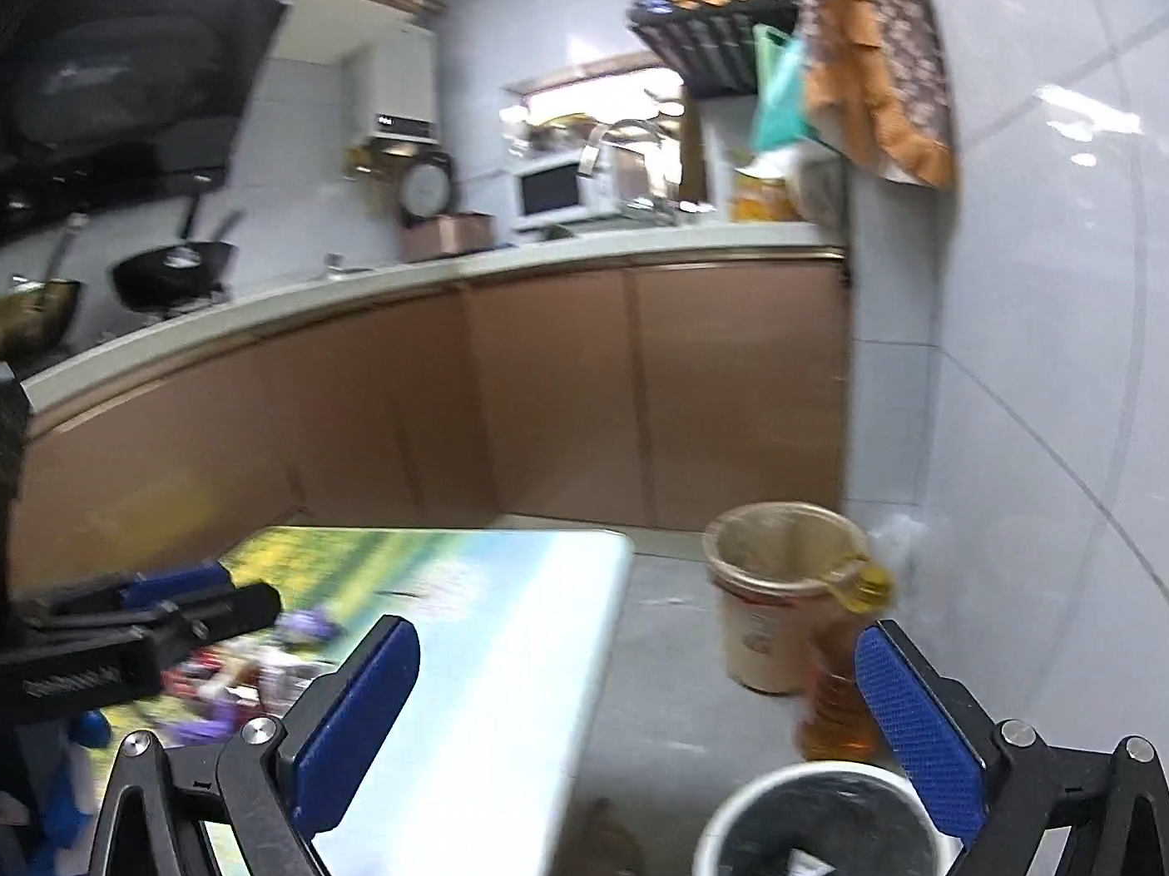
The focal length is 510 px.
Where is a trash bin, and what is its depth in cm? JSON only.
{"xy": [771, 557], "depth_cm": 96.1}
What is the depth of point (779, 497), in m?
1.153
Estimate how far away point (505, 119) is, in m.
1.488
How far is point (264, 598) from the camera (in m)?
0.150
